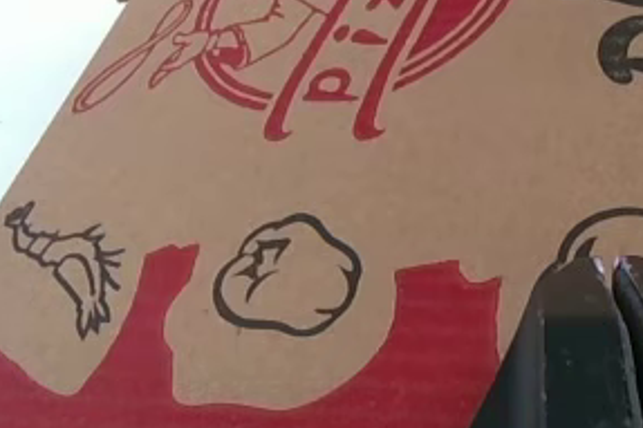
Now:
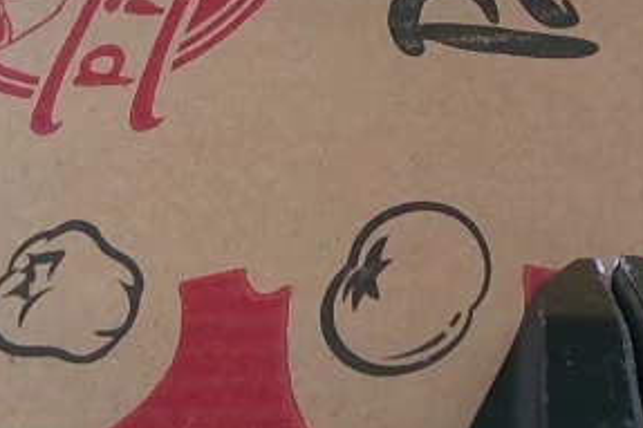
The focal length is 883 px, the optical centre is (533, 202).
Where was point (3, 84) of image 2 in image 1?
[240, 98]
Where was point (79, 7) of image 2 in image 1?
[310, 37]
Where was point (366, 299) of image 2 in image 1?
hidden
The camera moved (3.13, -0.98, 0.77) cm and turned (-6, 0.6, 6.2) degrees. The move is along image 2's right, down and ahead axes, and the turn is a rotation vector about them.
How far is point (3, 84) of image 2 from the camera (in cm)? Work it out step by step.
In image 1: (240, 98)
Lens distortion: too large to triangulate
Depth by eye ≈ 14.4 cm
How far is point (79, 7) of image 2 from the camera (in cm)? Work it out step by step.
In image 1: (310, 37)
Lens distortion: small
With the camera's turn undone = (310, 37) rotated by (6, -0.6, -6.2) degrees = (273, -35)
Shift in x = 273 - 79 = 194 px
Pixels from centre = 273 - 533 = -260 px
Depth = (focal length × move right - pixels from centre × move ahead) / shift = (883 × 3.13 - (-260) × 0.77) / 194 = (2763.79 - (-200.2)) / 194 = 2963.99 / 194 = 15.3 cm
